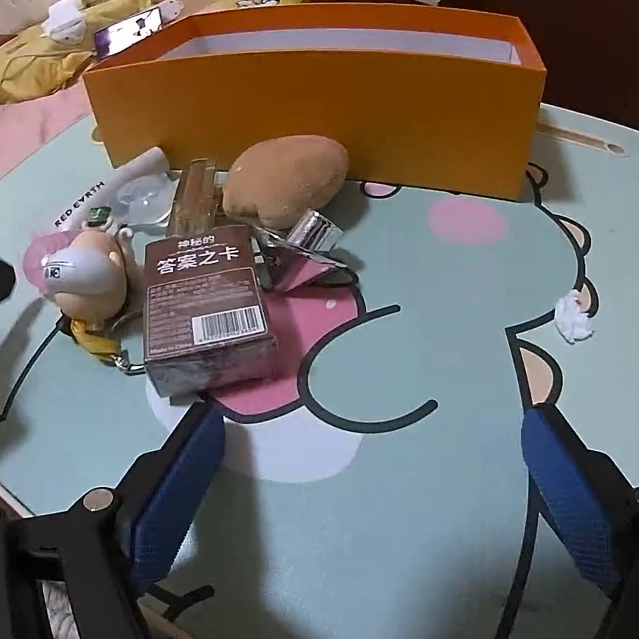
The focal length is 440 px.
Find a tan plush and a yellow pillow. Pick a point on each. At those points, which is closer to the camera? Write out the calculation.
Tan plush: pixel (279, 178), depth ≈ 16.2 cm
Yellow pillow: pixel (32, 63), depth ≈ 56.9 cm
Comparison: 16.2 < 56.9
Answer: tan plush
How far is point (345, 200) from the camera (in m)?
0.195
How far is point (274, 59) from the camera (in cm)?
16.2
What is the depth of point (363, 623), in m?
0.086
